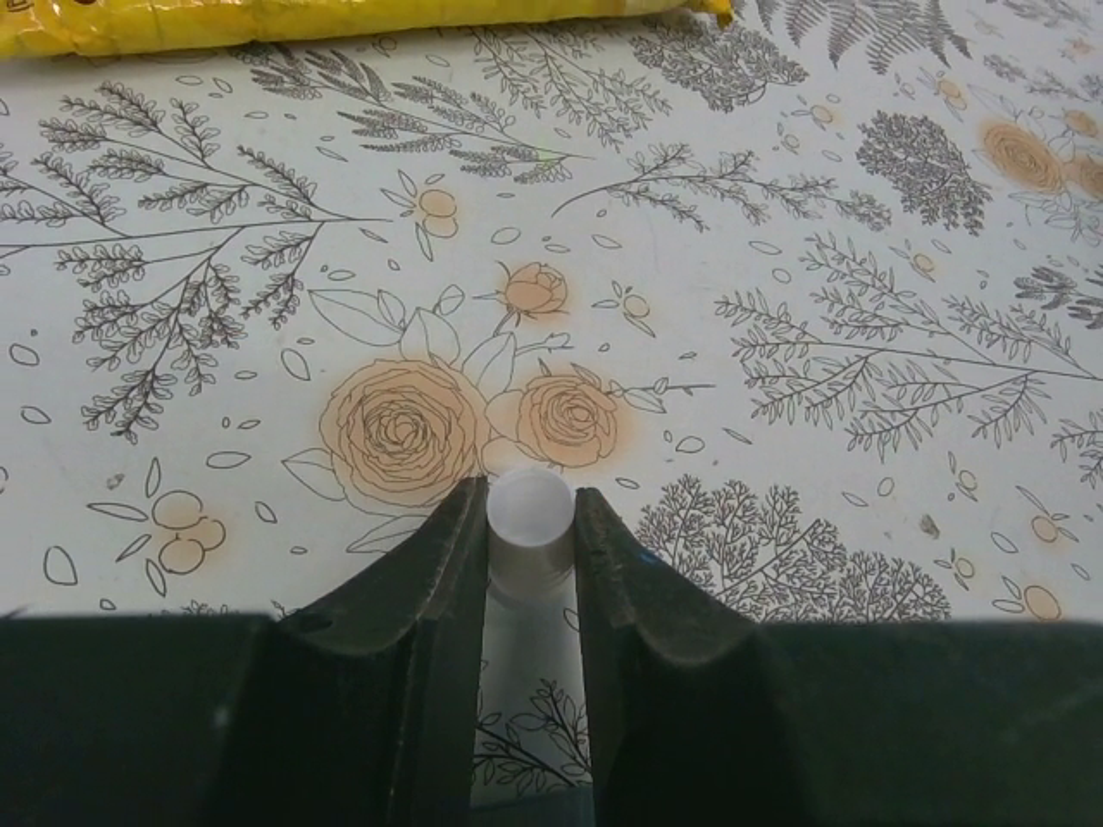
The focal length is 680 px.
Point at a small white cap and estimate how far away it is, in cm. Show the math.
Location: (529, 500)
Endpoints: (529, 469), (529, 598)
Span in the image = 598 − 469 = 129 px
True span ≈ 2.8 cm
Depth = focal length × true span ÷ span in the image = 680 × 2.8 ÷ 129 = 14.8 cm
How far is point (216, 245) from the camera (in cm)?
17.0
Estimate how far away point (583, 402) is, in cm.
17.6
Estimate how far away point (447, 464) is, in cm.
16.0
